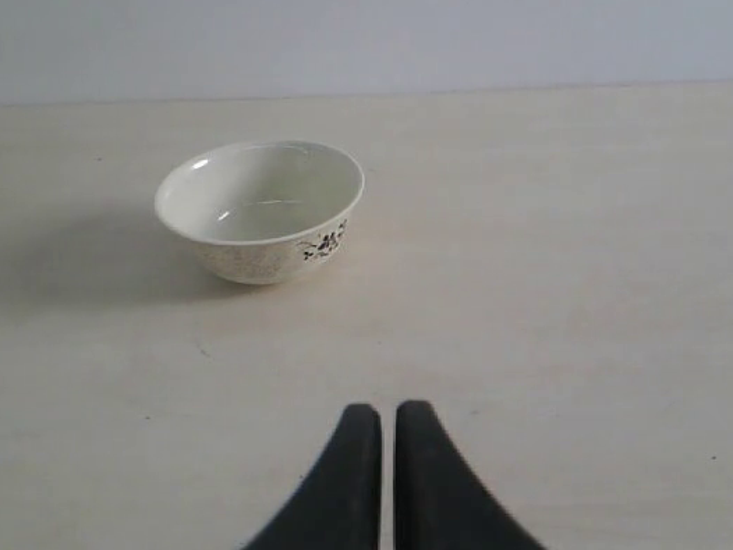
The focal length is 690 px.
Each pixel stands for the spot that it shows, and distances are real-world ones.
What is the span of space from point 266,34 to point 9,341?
37.0cm

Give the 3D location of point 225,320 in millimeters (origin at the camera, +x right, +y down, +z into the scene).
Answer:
(-82, 27, 403)

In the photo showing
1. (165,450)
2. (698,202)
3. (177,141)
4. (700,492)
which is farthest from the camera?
(177,141)

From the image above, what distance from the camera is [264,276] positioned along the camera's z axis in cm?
40.0

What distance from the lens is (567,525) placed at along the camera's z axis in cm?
28.8

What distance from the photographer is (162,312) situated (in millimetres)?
412

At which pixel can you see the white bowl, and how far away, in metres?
(261, 209), 0.475 metres

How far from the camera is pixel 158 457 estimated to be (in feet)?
1.073

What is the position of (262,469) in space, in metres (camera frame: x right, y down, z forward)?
(-0.047, 0.089, 0.318)

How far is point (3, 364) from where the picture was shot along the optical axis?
15.06 inches

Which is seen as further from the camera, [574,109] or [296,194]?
[574,109]

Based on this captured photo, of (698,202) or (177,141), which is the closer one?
(698,202)

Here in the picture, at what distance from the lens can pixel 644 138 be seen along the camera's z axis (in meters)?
0.574

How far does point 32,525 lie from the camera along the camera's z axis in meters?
0.301

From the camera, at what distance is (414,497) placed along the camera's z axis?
8.6 centimetres

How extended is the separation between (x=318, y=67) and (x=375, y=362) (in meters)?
0.379

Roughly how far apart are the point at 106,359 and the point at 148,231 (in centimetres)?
12.9

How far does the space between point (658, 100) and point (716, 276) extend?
27.9 centimetres
